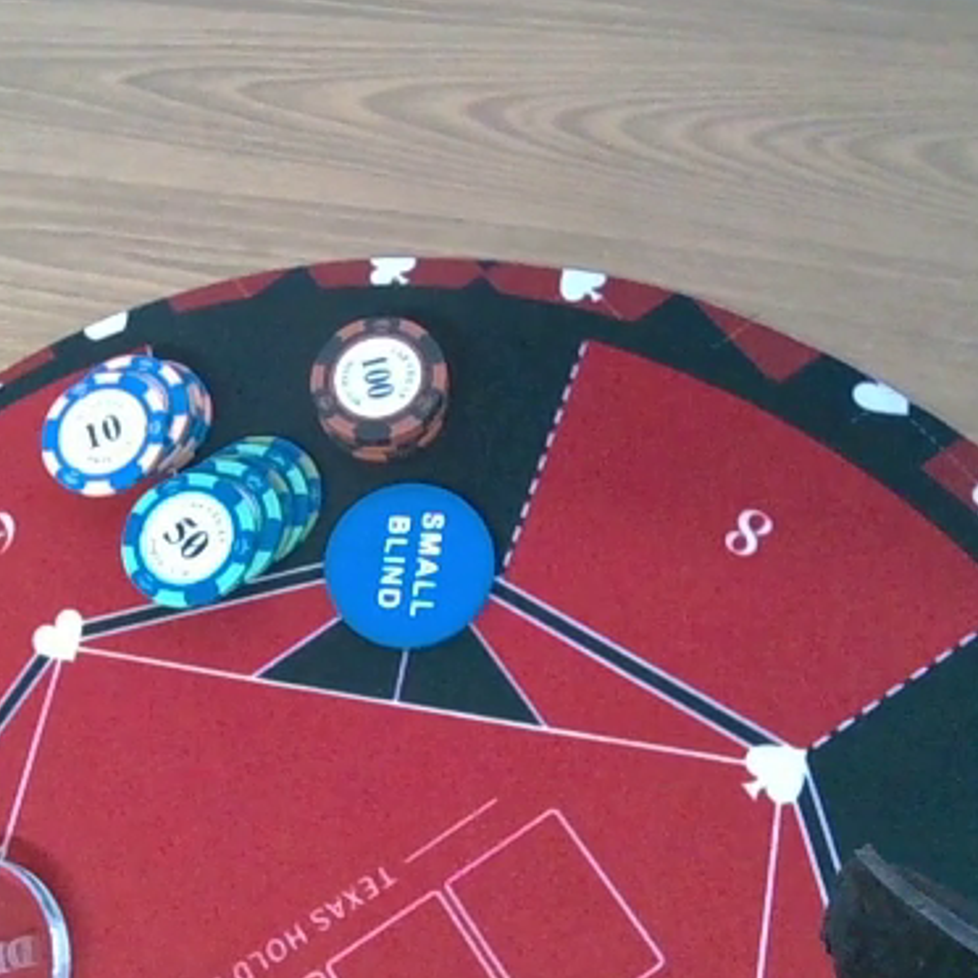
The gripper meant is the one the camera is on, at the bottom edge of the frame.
Q1. How far is the blue chip @ column 408, row 553 beyond where the jaws currently end, along the gripper axis? Answer in cm. Use a full sentence.
A1. To be level with the blue chip @ column 408, row 553, the gripper must still advance 19.5 cm.

